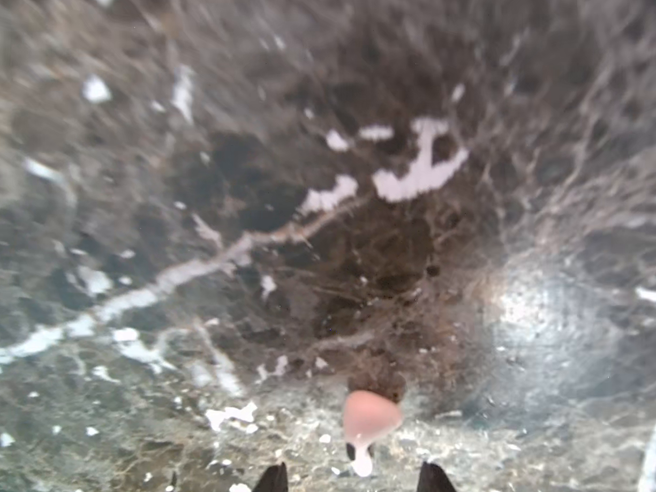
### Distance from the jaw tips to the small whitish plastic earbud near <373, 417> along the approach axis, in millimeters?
approx. 18 millimeters

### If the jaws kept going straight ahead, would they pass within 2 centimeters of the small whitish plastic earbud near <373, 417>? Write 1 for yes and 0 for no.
1

